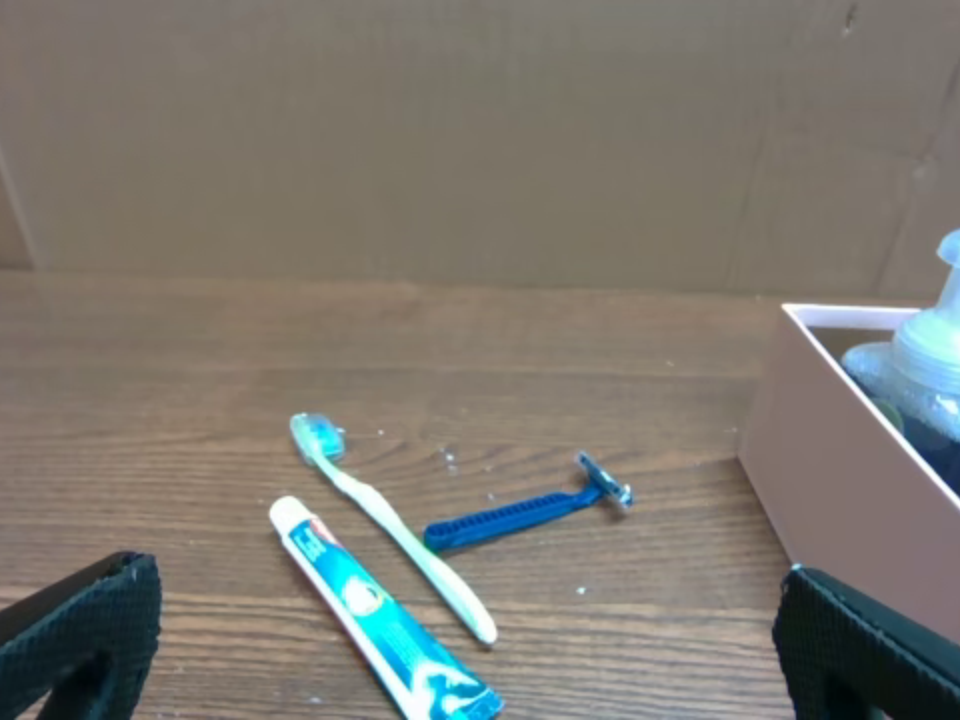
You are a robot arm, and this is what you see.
fingertip approach offset of the toothbrush seen at (323, 447) (mm):
249
gap fingertips the bottle seen at (931, 377) (mm):
253
distance camera to the blue razor seen at (465, 531) (mm):
323
the toothbrush seen at (323, 447) lateral side vs the fingertips:
left
